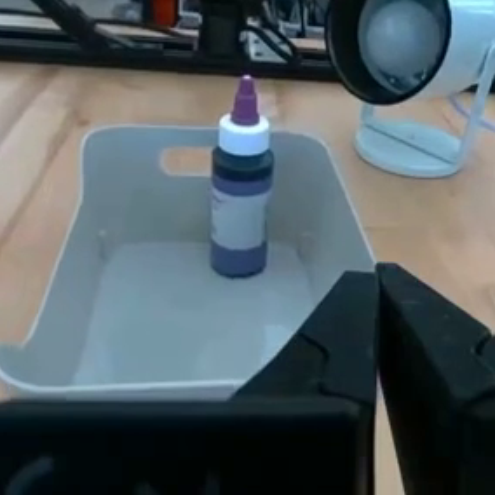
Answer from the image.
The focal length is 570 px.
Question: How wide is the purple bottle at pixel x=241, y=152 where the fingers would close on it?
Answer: About 1.3 inches, judging by the image.

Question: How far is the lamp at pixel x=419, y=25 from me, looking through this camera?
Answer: Close to 17.1 inches.

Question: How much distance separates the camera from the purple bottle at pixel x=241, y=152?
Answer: About 11.9 inches.

